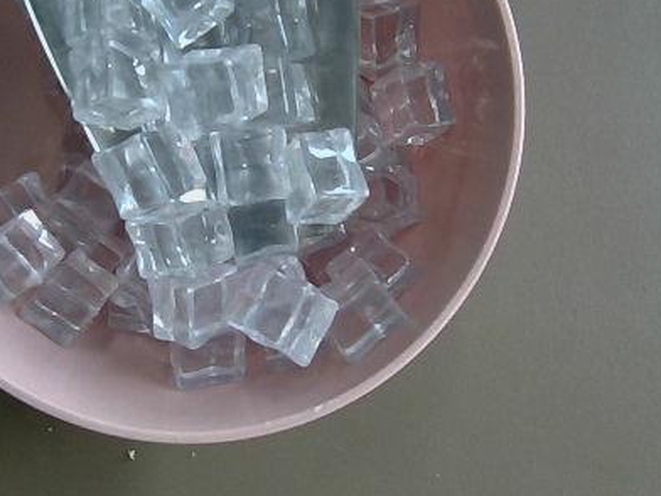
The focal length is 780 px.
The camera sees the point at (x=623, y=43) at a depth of 0.346 meters.
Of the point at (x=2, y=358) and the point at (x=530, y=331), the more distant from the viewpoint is the point at (x=530, y=331).
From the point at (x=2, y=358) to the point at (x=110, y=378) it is 0.039 meters.
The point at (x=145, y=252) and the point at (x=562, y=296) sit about 0.187 meters from each other.
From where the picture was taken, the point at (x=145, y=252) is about 0.239 meters away.
